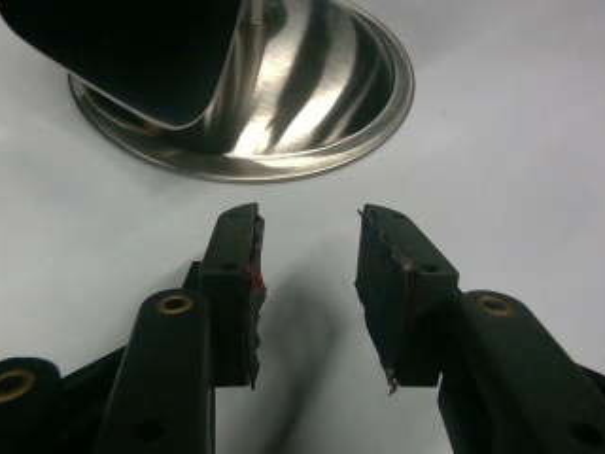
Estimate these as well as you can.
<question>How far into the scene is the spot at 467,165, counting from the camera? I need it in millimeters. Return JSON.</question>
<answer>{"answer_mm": 165}</answer>
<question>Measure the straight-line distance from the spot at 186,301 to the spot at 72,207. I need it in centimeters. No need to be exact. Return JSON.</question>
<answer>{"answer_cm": 9}</answer>
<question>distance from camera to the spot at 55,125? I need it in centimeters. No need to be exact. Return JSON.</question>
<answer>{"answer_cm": 15}</answer>
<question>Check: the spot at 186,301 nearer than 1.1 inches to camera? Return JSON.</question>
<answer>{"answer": false}</answer>
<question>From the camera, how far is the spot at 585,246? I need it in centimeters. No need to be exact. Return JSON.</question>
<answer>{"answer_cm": 15}</answer>
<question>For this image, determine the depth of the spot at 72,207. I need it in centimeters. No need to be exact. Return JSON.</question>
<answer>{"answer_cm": 13}</answer>
